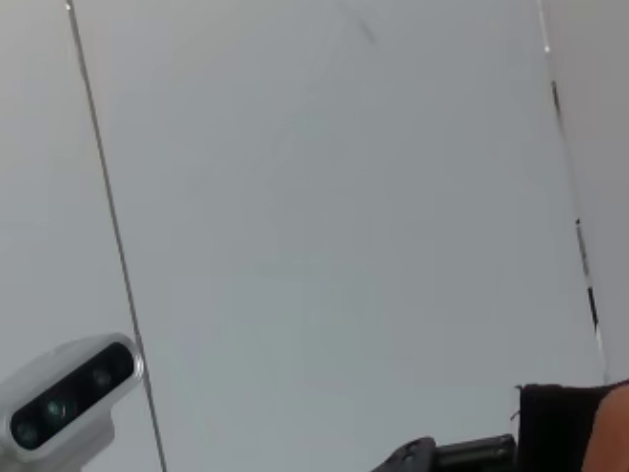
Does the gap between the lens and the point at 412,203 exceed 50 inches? no
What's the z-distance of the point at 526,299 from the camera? 39.6 inches
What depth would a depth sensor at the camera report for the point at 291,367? 37.1 inches
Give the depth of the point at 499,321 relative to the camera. 39.3 inches
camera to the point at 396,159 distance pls 38.4 inches
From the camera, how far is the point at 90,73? 35.6 inches
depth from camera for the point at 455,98 39.1 inches
